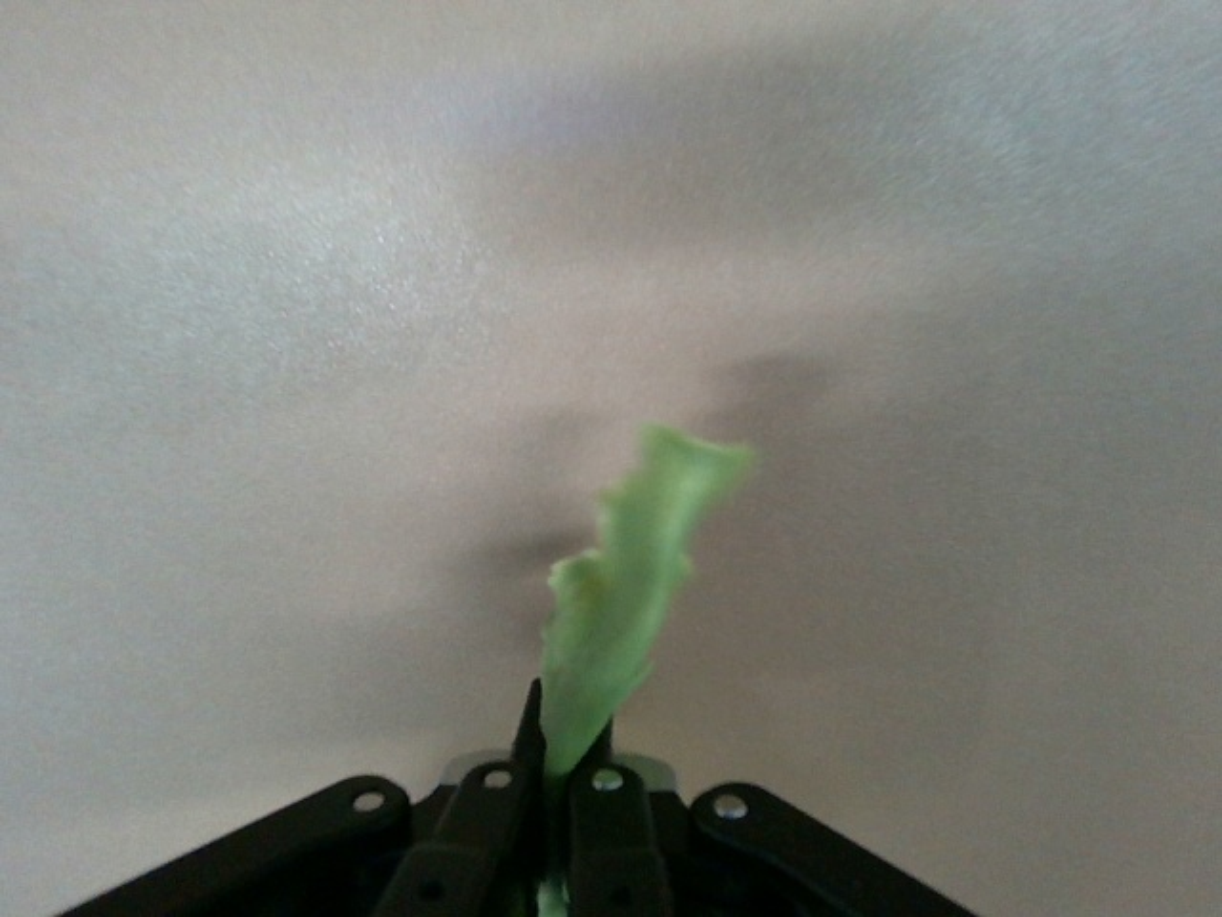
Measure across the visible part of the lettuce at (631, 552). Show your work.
Real size ≈ 6.7 cm
Edges: (543, 734), (689, 435)
Size in pixels = √((689 − 543)² + (734 − 435)²) = 333 px
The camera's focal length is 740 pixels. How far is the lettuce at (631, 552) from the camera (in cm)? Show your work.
Depth = focal length × real size / size in pixels = 740 × 6.7 / 333 = 14.9 cm
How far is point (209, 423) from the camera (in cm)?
16.0
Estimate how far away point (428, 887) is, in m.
0.089
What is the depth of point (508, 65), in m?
0.137
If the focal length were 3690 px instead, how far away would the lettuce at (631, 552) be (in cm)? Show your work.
Depth = focal length × real size / size in pixels = 3690 × 6.7 / 333 = 74.2 cm
